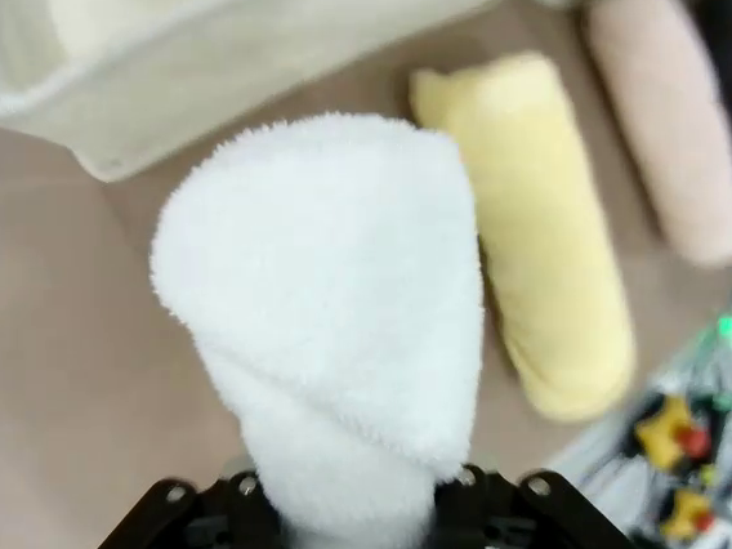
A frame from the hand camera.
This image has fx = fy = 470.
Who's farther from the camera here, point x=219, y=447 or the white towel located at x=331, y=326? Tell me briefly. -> Point x=219, y=447 is further.
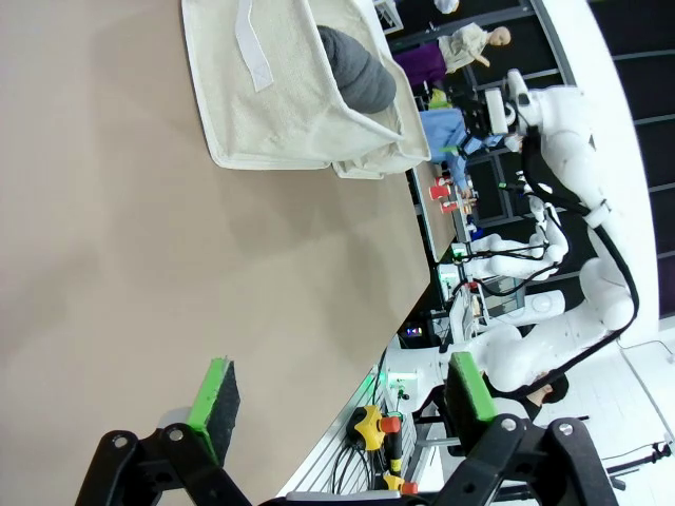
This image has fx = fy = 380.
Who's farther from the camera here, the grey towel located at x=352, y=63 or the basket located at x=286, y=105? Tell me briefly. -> The grey towel is further.
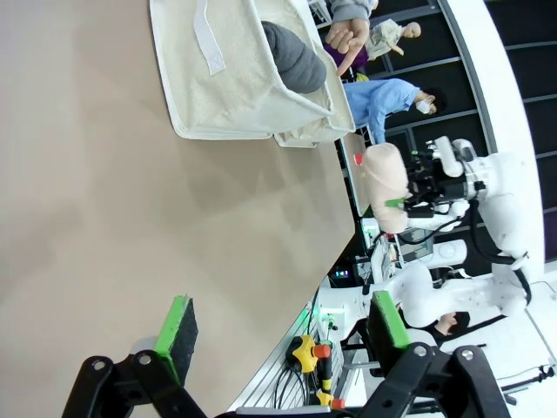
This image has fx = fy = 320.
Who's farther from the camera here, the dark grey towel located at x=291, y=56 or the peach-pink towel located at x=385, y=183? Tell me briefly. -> The peach-pink towel is further.
